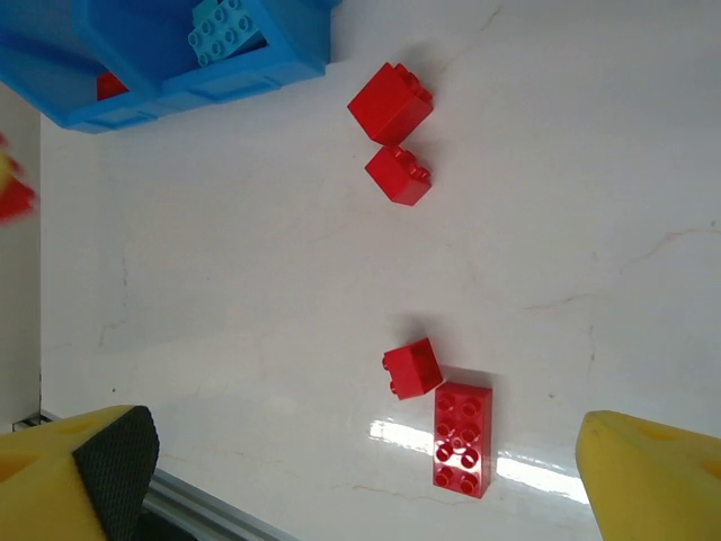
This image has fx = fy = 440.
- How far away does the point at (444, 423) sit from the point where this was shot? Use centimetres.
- It's roughly 27.4 centimetres from the lens.
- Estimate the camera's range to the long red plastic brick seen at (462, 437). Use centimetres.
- It's roughly 26.8 centimetres from the lens.
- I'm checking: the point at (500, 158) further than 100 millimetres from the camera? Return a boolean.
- True
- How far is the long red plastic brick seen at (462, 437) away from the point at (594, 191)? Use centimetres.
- Estimated: 16.3 centimetres.
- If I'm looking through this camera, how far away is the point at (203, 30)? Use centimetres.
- 33.1 centimetres from the camera.
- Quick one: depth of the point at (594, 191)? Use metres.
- I'd estimate 0.246 metres.
